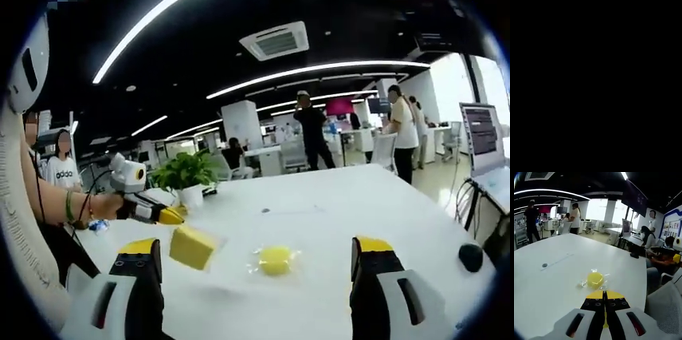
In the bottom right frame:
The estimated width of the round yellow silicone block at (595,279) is 7.9 cm.
